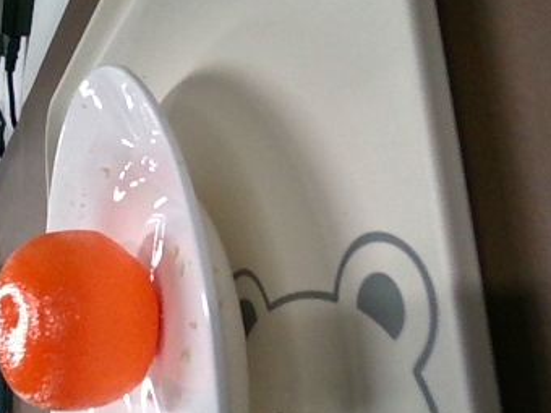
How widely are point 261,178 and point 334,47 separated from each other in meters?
0.050

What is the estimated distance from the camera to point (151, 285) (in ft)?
0.813

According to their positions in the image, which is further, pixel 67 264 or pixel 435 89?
pixel 67 264

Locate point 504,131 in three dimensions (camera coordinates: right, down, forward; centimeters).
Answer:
(4.2, -1.4, 11.9)

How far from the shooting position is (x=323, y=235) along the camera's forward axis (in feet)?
0.547

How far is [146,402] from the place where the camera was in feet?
0.873

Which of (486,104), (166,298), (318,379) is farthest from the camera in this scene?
(166,298)

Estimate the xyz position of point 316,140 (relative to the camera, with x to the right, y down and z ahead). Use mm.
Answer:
(11, -18, 170)

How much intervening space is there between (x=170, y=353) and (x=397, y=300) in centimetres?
12.7

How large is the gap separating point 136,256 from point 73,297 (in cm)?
4.8

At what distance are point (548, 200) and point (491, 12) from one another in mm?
38

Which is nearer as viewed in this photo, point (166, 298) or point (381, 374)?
point (381, 374)

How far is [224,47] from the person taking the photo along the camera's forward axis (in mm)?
218

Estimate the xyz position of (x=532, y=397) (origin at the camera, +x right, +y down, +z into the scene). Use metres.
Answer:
(0.045, 0.034, 0.113)

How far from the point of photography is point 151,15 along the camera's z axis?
280 millimetres

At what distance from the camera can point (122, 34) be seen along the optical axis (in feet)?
1.049

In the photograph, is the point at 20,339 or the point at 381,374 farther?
the point at 20,339

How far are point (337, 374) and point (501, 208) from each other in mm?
65

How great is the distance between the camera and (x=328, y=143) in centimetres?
16.5

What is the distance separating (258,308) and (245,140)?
54 millimetres

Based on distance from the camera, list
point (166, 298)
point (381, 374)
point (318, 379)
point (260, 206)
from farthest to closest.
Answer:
point (166, 298)
point (260, 206)
point (318, 379)
point (381, 374)

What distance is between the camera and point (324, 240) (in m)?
0.166

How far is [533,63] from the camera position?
11.3cm
